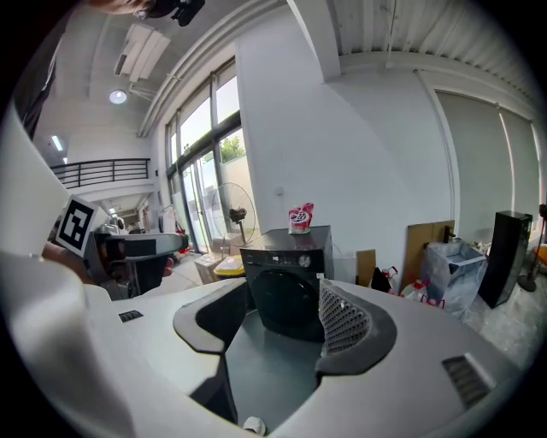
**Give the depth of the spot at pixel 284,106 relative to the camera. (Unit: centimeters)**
124.2

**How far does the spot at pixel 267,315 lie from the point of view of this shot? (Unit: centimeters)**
93.2

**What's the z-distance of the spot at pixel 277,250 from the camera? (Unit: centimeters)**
74.8

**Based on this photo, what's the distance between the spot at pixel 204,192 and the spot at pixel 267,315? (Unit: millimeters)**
2653

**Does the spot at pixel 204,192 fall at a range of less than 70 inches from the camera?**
Nope.

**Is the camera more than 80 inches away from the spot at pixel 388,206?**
Nope.

